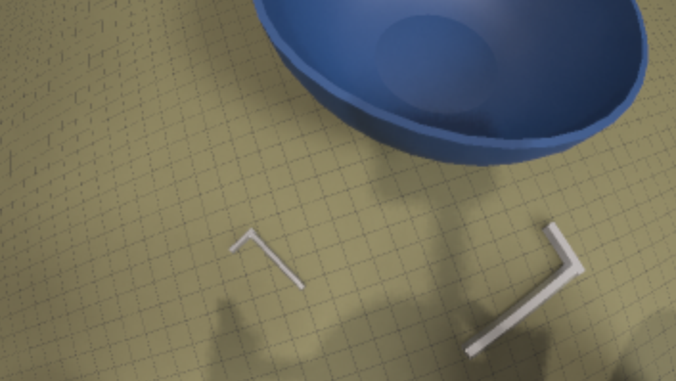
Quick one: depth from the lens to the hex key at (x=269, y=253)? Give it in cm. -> 17.9 cm.
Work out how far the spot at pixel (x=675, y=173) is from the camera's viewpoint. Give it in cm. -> 18.9 cm.
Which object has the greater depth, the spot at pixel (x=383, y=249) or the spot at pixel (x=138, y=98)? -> The spot at pixel (x=138, y=98).
